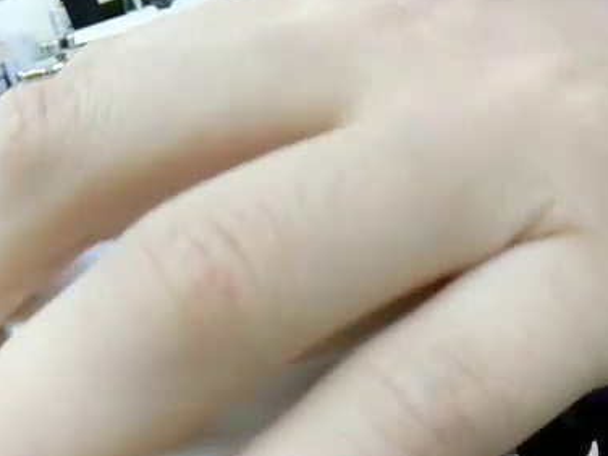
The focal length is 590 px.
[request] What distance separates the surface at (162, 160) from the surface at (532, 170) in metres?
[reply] 0.044 meters
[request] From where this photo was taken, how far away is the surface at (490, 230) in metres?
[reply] 0.066 meters
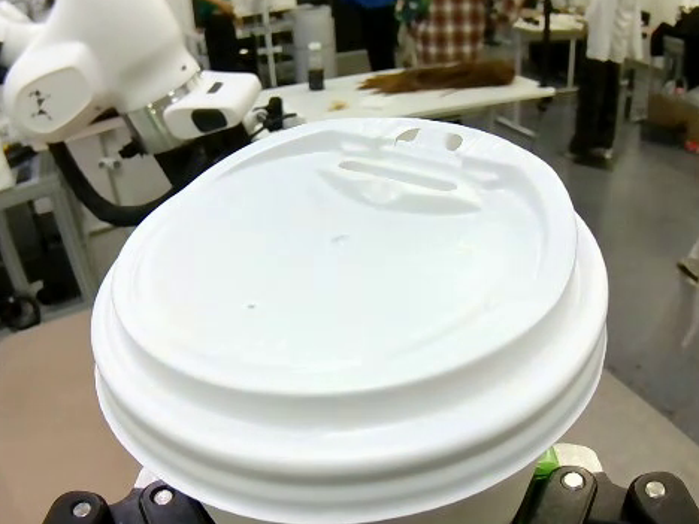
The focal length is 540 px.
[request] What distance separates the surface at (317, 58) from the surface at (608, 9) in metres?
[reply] 2.182 meters
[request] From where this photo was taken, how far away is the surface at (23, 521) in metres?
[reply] 0.524 meters
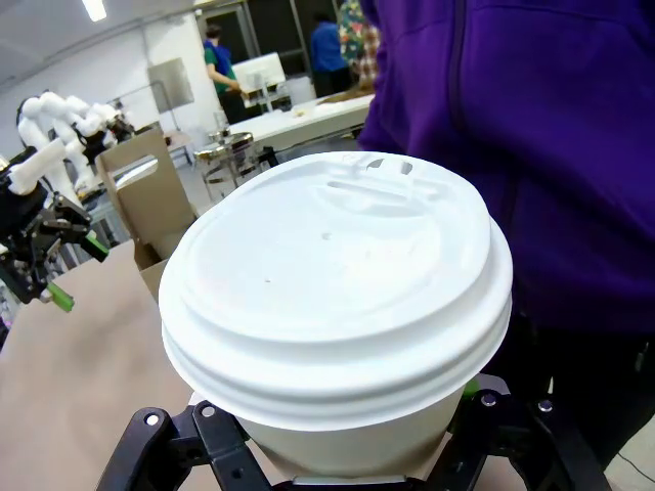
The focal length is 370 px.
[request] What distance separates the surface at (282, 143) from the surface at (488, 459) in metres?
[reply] 1.406 meters
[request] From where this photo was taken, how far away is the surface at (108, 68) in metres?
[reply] 4.664 meters
